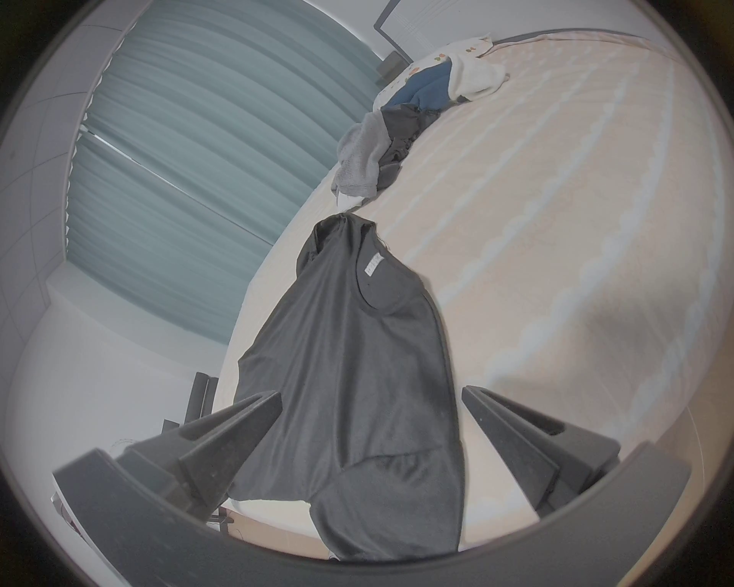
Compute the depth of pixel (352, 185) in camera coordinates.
34.9 centimetres
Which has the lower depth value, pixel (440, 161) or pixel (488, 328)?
Pixel (488, 328)
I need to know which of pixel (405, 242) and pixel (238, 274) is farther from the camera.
Pixel (238, 274)
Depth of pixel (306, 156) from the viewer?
125.8 centimetres
